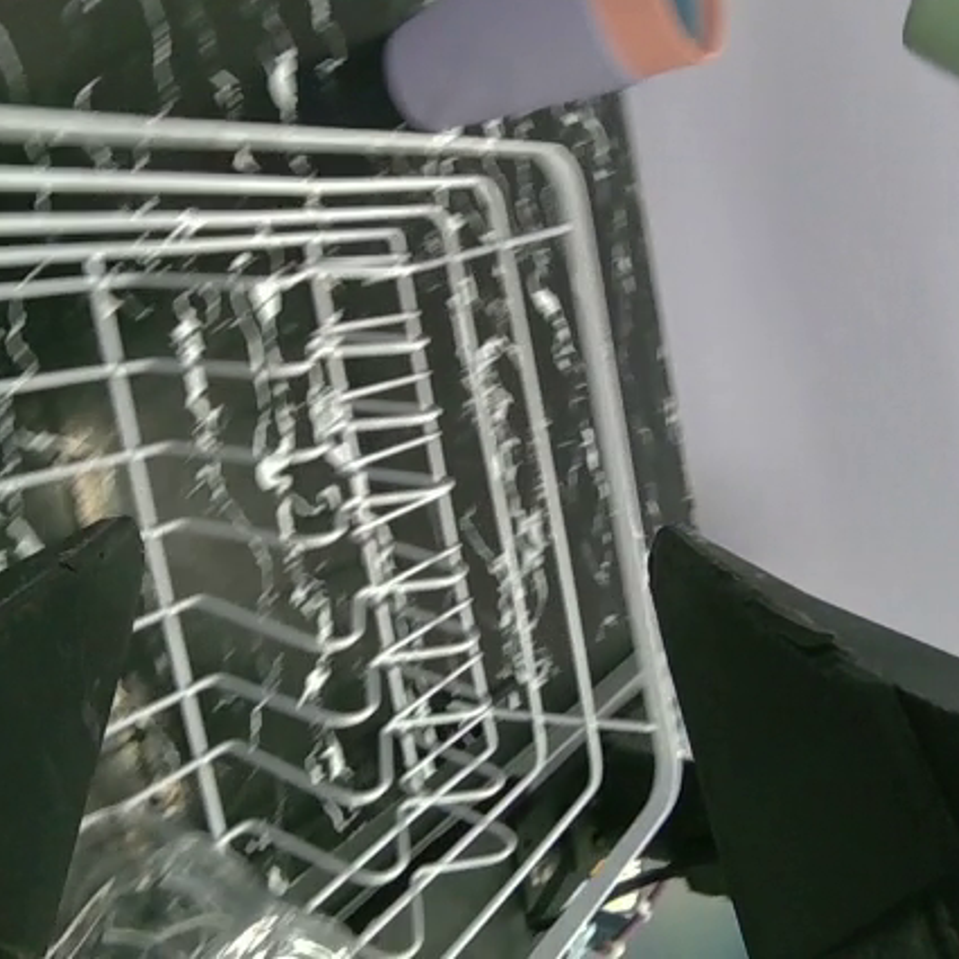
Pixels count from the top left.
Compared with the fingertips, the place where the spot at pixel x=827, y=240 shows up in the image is higher.
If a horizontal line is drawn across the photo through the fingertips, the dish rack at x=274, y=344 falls above it.
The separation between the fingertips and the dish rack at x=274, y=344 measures 263 mm.
